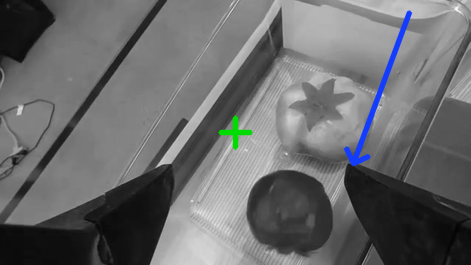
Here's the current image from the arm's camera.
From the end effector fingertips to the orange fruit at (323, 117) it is 0.096 metres.
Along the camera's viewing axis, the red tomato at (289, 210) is 0.169 metres out.
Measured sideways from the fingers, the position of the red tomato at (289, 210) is 0.026 metres to the right.
